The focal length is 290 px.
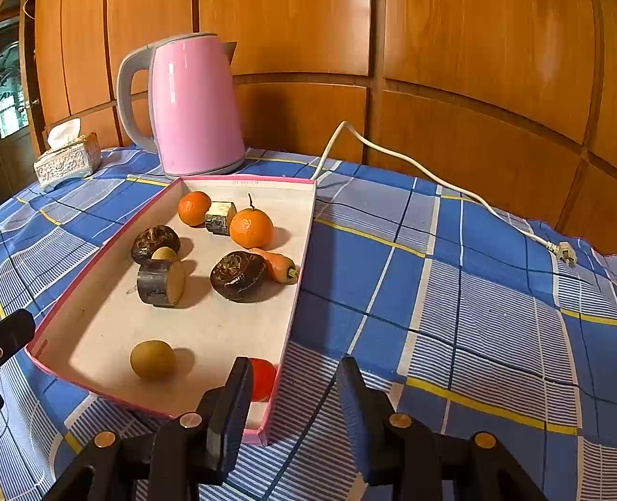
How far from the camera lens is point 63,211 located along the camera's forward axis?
15.61 inches

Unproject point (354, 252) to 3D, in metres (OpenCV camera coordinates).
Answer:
(0.045, 0.001, 0.288)

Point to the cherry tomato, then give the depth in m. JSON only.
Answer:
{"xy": [264, 377], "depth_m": 0.148}

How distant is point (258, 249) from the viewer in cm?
26.1

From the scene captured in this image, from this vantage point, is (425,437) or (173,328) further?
(173,328)

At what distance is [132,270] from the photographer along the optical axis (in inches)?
9.62

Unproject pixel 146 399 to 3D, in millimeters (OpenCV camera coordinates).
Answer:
(-101, 90, 144)

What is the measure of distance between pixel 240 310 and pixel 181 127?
0.32 meters

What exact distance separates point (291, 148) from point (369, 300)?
40.4cm

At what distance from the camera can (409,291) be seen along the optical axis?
0.25 meters

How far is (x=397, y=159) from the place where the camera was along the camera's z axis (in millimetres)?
473

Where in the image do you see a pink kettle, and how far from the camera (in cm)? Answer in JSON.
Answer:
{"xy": [194, 107], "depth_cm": 36.8}

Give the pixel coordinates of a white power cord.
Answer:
(444,183)

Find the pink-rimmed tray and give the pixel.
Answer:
(301, 260)

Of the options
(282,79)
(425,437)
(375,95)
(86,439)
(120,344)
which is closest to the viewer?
(425,437)

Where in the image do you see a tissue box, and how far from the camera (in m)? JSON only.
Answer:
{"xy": [69, 160], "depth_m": 0.512}

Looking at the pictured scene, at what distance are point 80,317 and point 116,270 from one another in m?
0.06

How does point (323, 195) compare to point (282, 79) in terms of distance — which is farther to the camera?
point (282, 79)

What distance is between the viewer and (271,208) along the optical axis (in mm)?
340

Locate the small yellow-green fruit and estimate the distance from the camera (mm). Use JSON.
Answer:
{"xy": [152, 360], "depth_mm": 149}

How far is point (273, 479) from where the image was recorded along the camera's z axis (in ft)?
0.38

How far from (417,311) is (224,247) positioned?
186 millimetres

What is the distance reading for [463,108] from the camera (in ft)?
1.25
